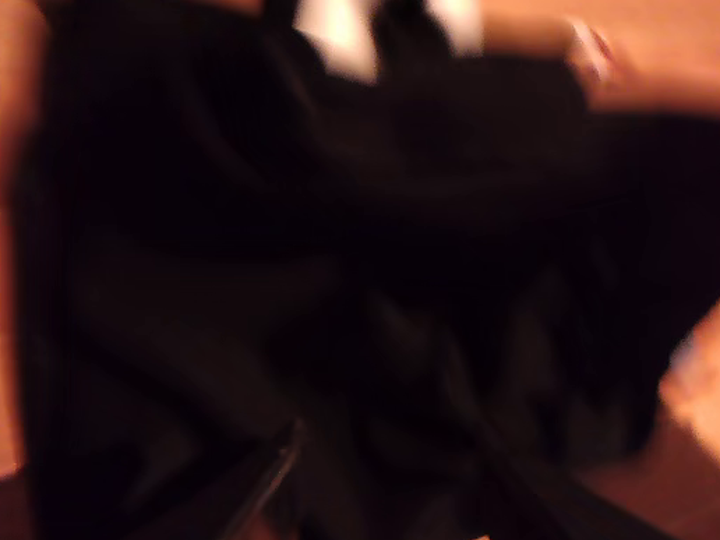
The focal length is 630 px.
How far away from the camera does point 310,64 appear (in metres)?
0.292

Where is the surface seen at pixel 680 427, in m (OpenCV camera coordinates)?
(0.157, 0.078, 0.304)

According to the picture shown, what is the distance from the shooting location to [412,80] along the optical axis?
0.308m

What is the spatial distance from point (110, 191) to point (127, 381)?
0.074 meters

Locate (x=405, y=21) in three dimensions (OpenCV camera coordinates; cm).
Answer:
(2.2, -11.9, 31.2)

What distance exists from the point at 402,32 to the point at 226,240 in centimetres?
13.7

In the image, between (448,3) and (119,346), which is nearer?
(119,346)

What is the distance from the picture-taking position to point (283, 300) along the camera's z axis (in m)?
0.259

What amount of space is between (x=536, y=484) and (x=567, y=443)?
0.198 meters

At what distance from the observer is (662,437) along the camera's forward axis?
0.299m

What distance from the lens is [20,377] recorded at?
220 millimetres

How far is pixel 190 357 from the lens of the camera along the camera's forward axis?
0.237 metres

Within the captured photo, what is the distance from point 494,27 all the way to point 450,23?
43 millimetres

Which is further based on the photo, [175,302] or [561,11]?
[561,11]

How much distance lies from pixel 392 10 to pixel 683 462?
0.260 meters

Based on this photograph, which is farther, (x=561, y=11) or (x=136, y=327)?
(x=561, y=11)

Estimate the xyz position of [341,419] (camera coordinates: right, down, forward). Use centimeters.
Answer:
(-0.8, 6.0, 24.9)

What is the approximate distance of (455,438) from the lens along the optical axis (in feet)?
0.845

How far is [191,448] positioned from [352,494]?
0.063 m

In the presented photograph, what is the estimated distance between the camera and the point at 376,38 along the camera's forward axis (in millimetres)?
307

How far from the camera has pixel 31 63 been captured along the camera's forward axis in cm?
25.7
